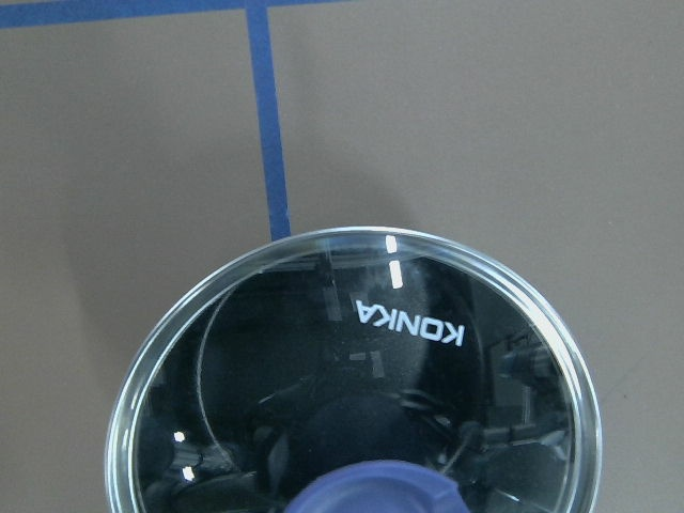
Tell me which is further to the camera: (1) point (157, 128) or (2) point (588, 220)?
(2) point (588, 220)

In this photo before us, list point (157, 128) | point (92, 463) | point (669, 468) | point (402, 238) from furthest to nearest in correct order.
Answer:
point (669, 468), point (92, 463), point (157, 128), point (402, 238)

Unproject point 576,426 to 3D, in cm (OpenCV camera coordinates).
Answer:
(10.2, 7.3, 21.5)

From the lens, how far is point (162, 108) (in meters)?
0.239

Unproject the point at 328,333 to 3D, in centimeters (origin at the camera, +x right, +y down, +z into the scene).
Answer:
(-0.6, 3.5, 23.1)

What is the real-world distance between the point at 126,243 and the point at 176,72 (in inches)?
3.41

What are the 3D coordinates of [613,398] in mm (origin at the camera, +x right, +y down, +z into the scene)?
(154, 79, 281)

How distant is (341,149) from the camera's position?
24.8 centimetres

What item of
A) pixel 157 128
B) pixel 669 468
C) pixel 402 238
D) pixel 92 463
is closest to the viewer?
pixel 402 238

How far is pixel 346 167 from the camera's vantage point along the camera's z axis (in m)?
0.250

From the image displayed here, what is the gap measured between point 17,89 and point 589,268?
30.1cm

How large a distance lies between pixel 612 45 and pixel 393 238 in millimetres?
158

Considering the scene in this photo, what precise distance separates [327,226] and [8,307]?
0.540 feet

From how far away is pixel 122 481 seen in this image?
0.644 ft

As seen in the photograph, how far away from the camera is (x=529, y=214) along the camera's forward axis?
261 mm

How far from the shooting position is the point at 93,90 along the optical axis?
235 millimetres

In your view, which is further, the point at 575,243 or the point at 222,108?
the point at 575,243

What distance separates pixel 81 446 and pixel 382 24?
265 millimetres

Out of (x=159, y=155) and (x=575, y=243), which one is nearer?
(x=159, y=155)

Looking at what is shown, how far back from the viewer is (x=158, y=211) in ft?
0.806

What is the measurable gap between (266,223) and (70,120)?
105mm

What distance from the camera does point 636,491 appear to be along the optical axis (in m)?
0.291

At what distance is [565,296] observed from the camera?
27.0cm
